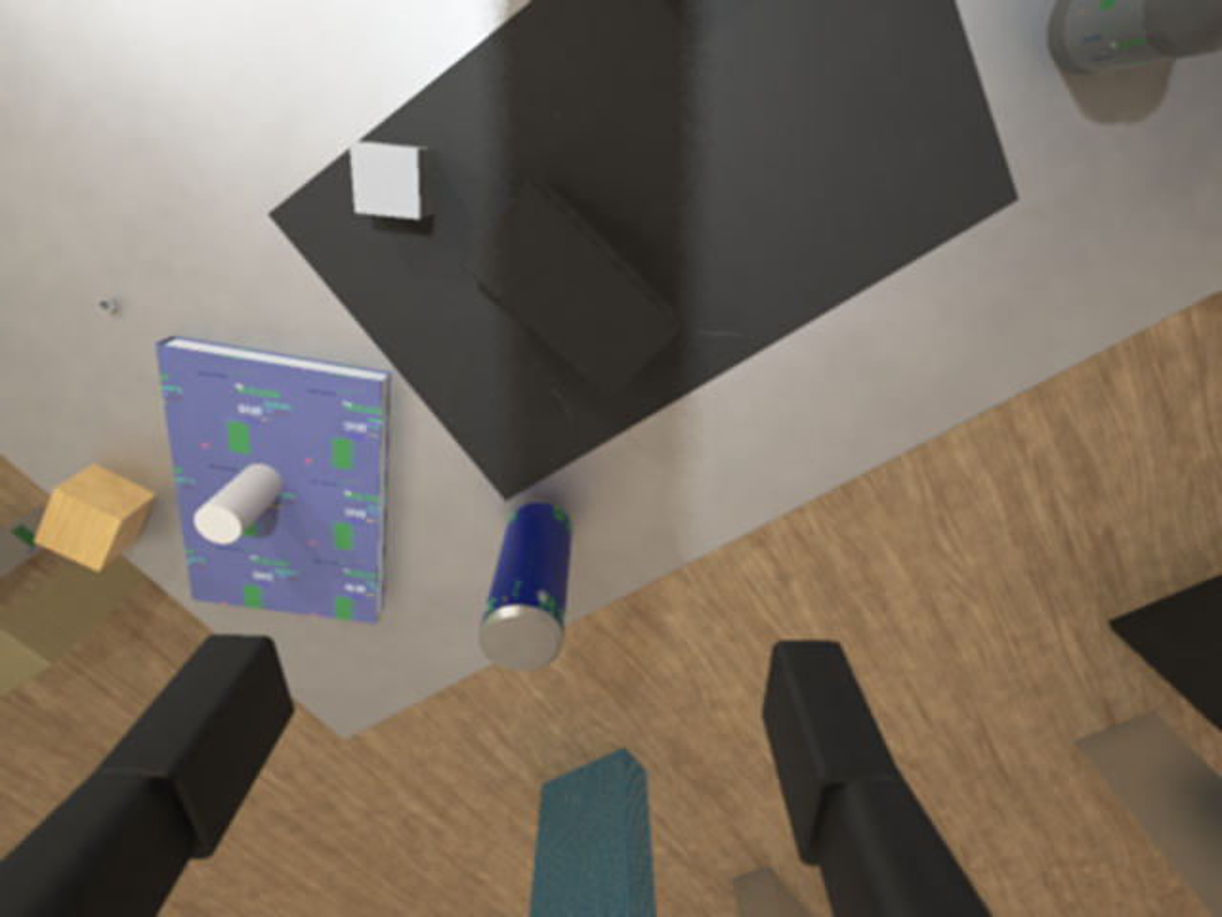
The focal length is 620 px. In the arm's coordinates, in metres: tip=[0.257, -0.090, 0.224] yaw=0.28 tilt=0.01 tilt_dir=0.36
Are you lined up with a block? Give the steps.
Block: pixel (392, 180)
Going straight down, the gripper lands at: (583, 287)
Error right in the image ~ -0.110 m
Error up in the image ~ 0.055 m
Image right, in the arm's axes = (cos(yaw), sin(yaw)) = (cos(0.28), sin(0.28)) = (0.961, 0.276)
Image up, in the arm's axes = (-sin(yaw), cos(yaw)) = (-0.276, 0.961)
Move = error right * image right + error up * image up = -0.110 * (0.961, 0.276) + 0.055 * (-0.276, 0.961) = (-0.121, 0.022) m
Target = tip + move = (0.257, -0.090) + (-0.121, 0.022) = (0.136, -0.068) m
Length of the move = sqrt((-0.121)**2 + 0.022**2) = 0.123 m
Lined up (within 0.02 m)? 0.123 >= 0.02, so no
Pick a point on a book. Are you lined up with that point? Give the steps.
Book: pixel (316, 467)
Going straight down, the gripper lands at: (583, 287)
Error right in the image ~ -0.201 m
Error up in the image ~ -0.140 m
Image right, in the arm's axes = (cos(yaw), sin(yaw)) = (cos(0.28), sin(0.28)) = (0.961, 0.276)
Image up, in the arm's axes = (-sin(yaw), cos(yaw)) = (-0.276, 0.961)
Move = error right * image right + error up * image up = -0.201 * (0.961, 0.276) + (-0.140) * (-0.276, 0.961) = (-0.155, -0.190) m
Target = tip + move = (0.257, -0.090) + (-0.155, -0.190) = (0.102, -0.280) m
Length of the move = sqrt((-0.155)**2 + (-0.190)**2) = 0.245 m
Lined up (within 0.02 m)? 0.245 >= 0.02, so no
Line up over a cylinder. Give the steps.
Cylinder: pixel (239, 503)
Going straight down, the gripper lands at: (583, 287)
Error right in the image ~ -0.232 m
Error up in the image ~ -0.141 m
Image right, in the arm's axes = (cos(yaw), sin(yaw)) = (cos(0.28), sin(0.28)) = (0.961, 0.276)
Image up, in the arm's axes = (-sin(yaw), cos(yaw)) = (-0.276, 0.961)
Move = error right * image right + error up * image up = -0.232 * (0.961, 0.276) + (-0.141) * (-0.276, 0.961) = (-0.184, -0.200) m
Target = tip + move = (0.257, -0.090) + (-0.184, -0.200) = (0.073, -0.290) m
Length of the move = sqrt((-0.184)**2 + (-0.200)**2) = 0.272 m
Lined up before the move (within 0.02 m)? 0.272 >= 0.02, so no
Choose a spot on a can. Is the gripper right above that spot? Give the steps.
Can: pixel (529, 589)
Going straight down, the gripper lands at: (583, 287)
Error right in the image ~ -0.036 m
Error up in the image ~ -0.178 m
Image right, in the arm's axes = (cos(yaw), sin(yaw)) = (cos(0.28), sin(0.28)) = (0.961, 0.276)
Image up, in the arm's axes = (-sin(yaw), cos(yaw)) = (-0.276, 0.961)
Move = error right * image right + error up * image up = -0.036 * (0.961, 0.276) + (-0.178) * (-0.276, 0.961) = (0.015, -0.181) m
Target = tip + move = (0.257, -0.090) + (0.015, -0.181) = (0.272, -0.271) m
Length of the move = sqrt(0.015**2 + (-0.181)**2) = 0.182 m
Lined up (within 0.02 m)? 0.182 >= 0.02, so no
